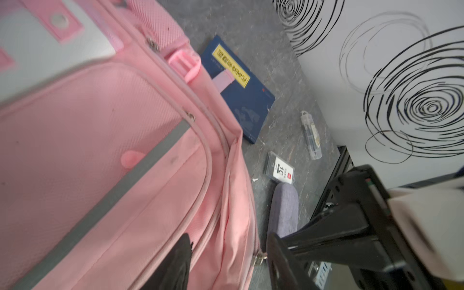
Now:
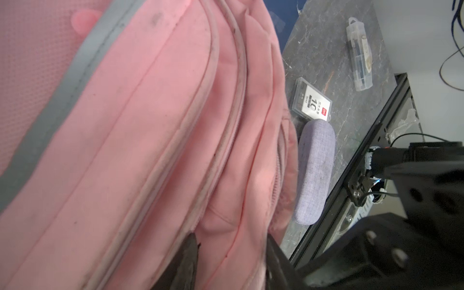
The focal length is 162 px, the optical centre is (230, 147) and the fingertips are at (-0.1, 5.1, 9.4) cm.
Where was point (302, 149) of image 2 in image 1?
[274, 206]
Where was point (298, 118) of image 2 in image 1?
[271, 180]
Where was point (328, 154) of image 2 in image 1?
[294, 210]
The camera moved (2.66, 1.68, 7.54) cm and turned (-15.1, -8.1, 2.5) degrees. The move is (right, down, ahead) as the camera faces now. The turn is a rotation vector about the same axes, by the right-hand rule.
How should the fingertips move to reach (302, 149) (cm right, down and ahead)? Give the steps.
Same point in image 1: (274, 206)
Lens distortion: small, but non-square pixels can throw off triangulation
Depth by eye ≈ 25.8 cm
Right of the camera = (x − centre x) × depth ÷ focal length = (302 − 230) × 25.8 ÷ 162 = 11.5 cm
Down from the camera = (y − centre y) × depth ÷ focal length = (149 − 147) × 25.8 ÷ 162 = 0.3 cm
From the fingertips = (right, down, depth) − fingertips = (11.5, 0.3, 25.8) − (-0.1, 5.1, 9.4) = (11.6, -4.8, 16.4) cm
If I closed now, would that point be between the fingertips? no
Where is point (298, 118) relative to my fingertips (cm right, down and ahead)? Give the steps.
Same point in image 1: (271, 180)
Lens distortion: small, but non-square pixels can throw off triangulation
Depth by eye ≈ 27.9 cm
Right of the camera ≈ 11.8 cm
Down from the camera ≈ -4.7 cm
From the fingertips = (right, down, depth) − fingertips = (11.8, -4.7, 27.9) − (-0.1, 5.1, 9.4) = (11.9, -9.8, 18.5) cm
If I closed now, would that point be between the fingertips? no
